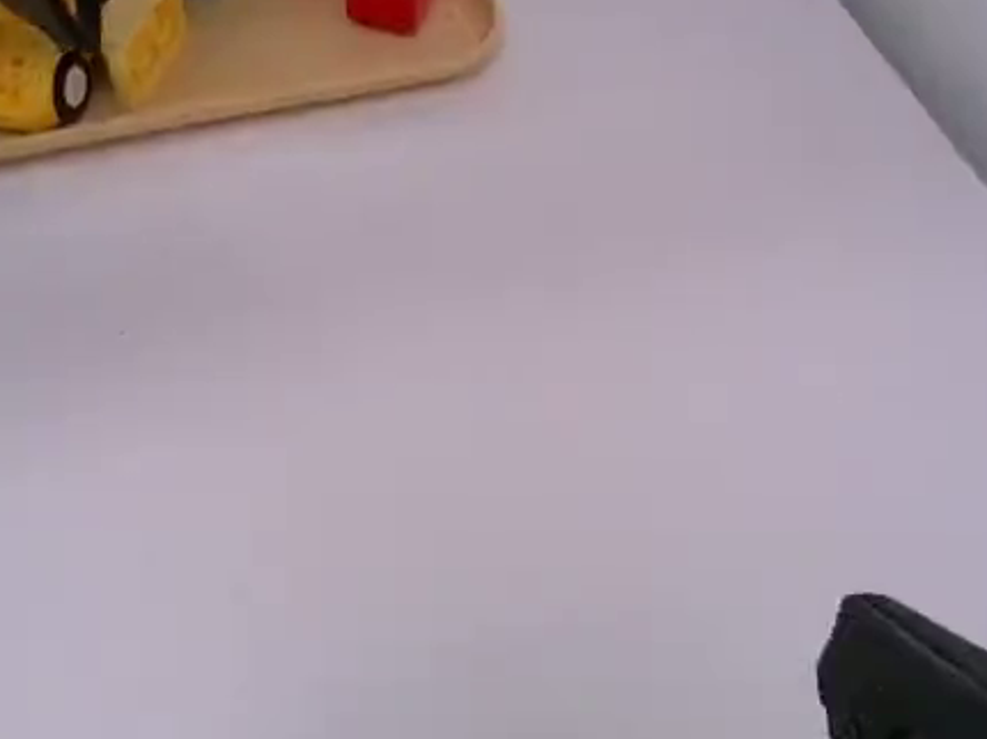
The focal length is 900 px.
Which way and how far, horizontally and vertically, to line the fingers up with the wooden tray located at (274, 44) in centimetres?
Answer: 5.6 centimeters left and 0.9 centimeters up.
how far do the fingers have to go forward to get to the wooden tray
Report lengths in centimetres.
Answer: Approximately 33.8 centimeters.
